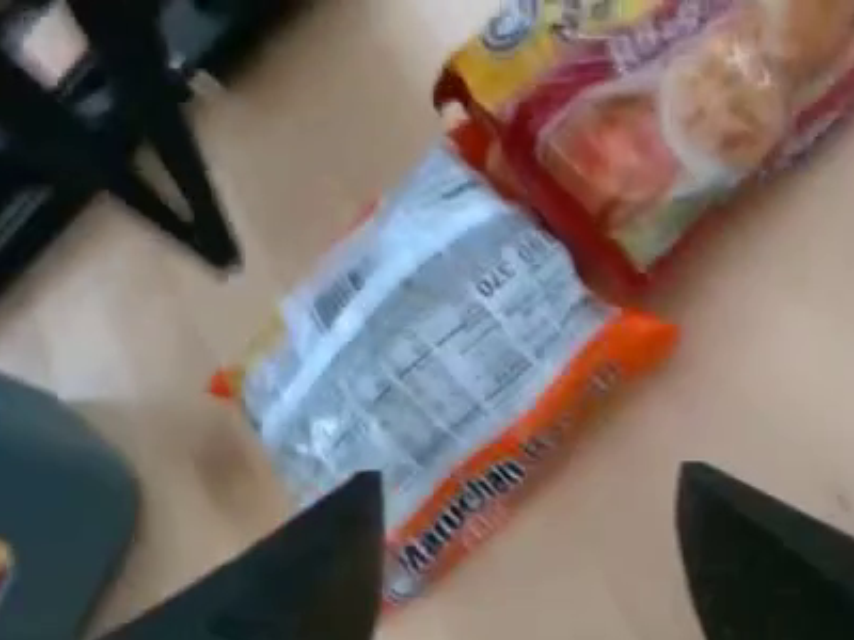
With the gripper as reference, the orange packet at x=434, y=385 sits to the left.
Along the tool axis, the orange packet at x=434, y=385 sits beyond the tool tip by four inches.
